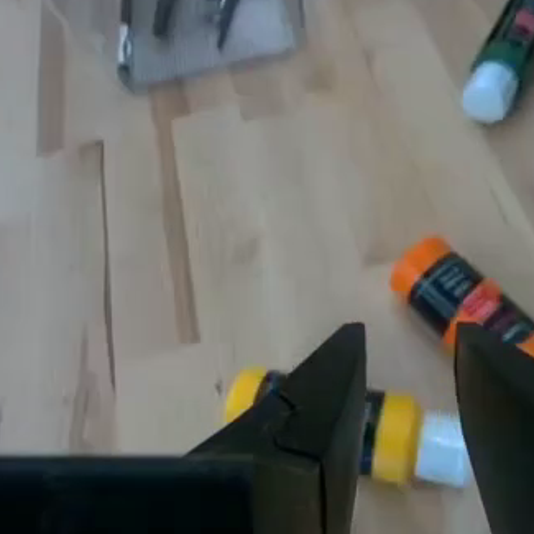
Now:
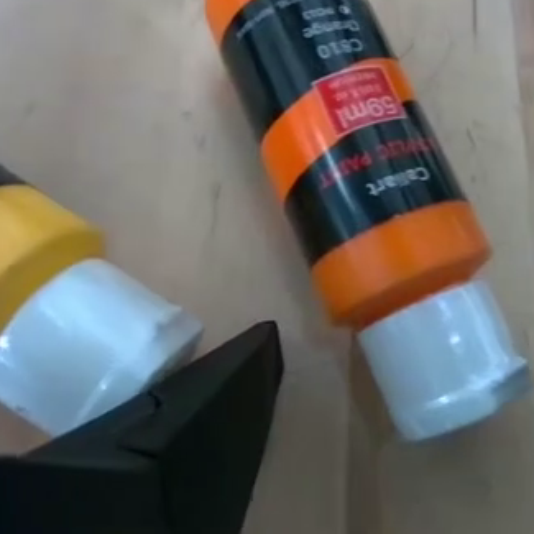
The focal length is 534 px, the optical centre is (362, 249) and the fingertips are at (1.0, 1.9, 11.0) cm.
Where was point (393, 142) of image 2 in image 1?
[502, 318]
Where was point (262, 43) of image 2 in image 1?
[428, 298]
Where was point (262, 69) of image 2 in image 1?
[433, 308]
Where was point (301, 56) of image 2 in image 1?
[447, 298]
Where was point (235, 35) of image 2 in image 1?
[414, 297]
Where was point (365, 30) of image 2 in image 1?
[468, 273]
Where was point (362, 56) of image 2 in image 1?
[472, 287]
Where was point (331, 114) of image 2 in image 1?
[471, 317]
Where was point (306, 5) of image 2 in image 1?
[439, 277]
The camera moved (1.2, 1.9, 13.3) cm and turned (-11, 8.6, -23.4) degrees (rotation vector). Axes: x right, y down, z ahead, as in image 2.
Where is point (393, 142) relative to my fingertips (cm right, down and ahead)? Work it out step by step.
In image 1: (502, 318)
Lens distortion: small
With the camera's turn undone = (502, 318) rotated by (11, -8.6, 23.4) degrees = (403, 249)
Parallax in y = 249 − 142 = 107 px
Pixels from centre = 249 − 249 = 0 px
Depth = (focal length × move down − pixels from centre × move ahead) / parallax = (534 × 1.9 − 0 × 13.3) / 107 = (1014.6 − 0) / 107 = 1014.6 / 107 = 9.5 cm
Right of the camera = (x − centre x) × depth / focal length = (393 − 362) × 9.5 / 534 = 0.6 cm
Down from the camera = (y − centre y) × depth / focal length = (142 − 249) × 9.5 / 534 = -1.9 cm
From the fingertips = (right, down, depth) − fingertips = (0.6, -1.9, 9.5) − (1.0, 1.9, 11.0) = (-0.4, -3.8, -1.5) cm
Between the fingers? no
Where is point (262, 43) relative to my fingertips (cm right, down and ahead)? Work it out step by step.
In image 1: (428, 298)
Lens distortion: small
With the camera's turn undone = (428, 298) rotated by (11, -8.6, 23.4) degrees = (345, 204)
Parallax in y = 204 − 43 = 161 px
Pixels from centre = 204 − 249 = -45 px
Depth = (focal length × move down − pixels from centre × move ahead) / parallax = (534 × 1.9 − (-45) × 13.3) / 161 = (1014.6 − (-598.5)) / 161 = 1613.1 / 161 = 10.0 cm
Right of the camera = (x − centre x) × depth / focal length = (262 − 362) × 10.0 / 534 = -1.9 cm
Down from the camera = (y − centre y) × depth / focal length = (43 − 249) × 10.0 / 534 = -3.9 cm
From the fingertips = (right, down, depth) − fingertips = (-1.9, -3.9, 10.0) − (1.0, 1.9, 11.0) = (-2.9, -5.8, -1.0) cm
Between the fingers? no
